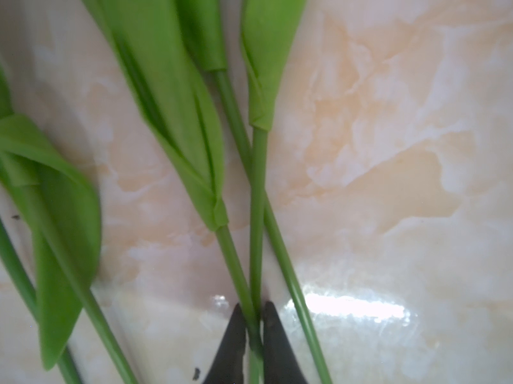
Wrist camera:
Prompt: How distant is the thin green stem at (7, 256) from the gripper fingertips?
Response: 10.2 centimeters

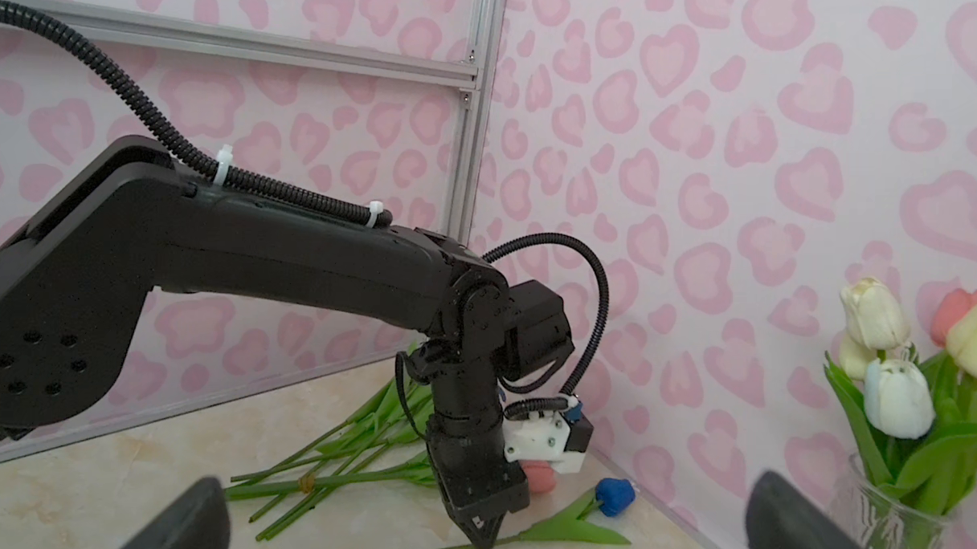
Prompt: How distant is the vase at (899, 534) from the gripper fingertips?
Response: 41.4 centimeters

